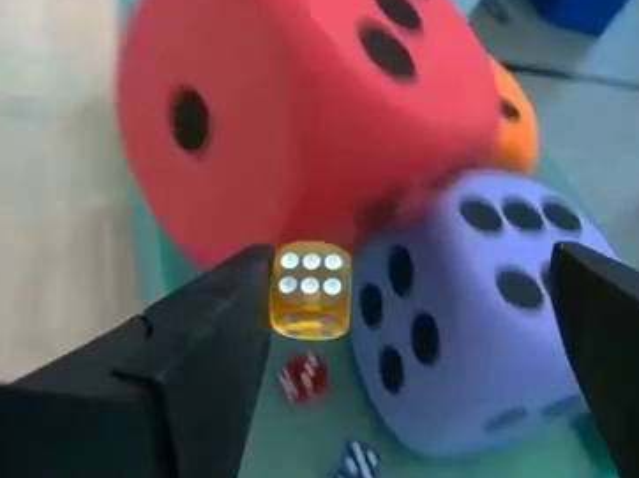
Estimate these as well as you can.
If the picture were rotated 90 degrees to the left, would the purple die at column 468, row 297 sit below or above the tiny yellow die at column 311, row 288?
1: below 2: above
2
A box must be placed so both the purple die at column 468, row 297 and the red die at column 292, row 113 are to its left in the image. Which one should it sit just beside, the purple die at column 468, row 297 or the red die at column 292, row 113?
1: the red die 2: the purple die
2
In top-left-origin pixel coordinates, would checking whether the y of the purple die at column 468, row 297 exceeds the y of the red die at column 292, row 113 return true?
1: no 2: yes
2
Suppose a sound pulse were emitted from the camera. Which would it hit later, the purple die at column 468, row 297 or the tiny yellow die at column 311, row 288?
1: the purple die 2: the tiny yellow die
1
